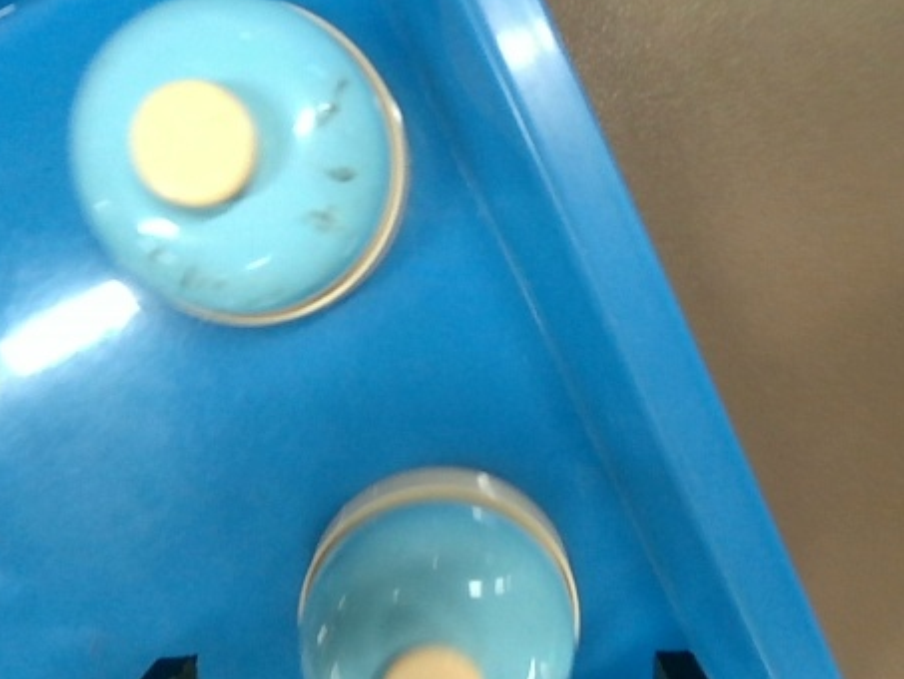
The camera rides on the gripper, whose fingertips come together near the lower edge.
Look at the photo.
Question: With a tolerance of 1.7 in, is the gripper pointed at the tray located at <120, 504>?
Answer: nope

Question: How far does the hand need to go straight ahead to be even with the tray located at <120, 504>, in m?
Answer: 0.022

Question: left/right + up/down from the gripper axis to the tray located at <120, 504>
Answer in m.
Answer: 0.073 to the left / 0.030 up

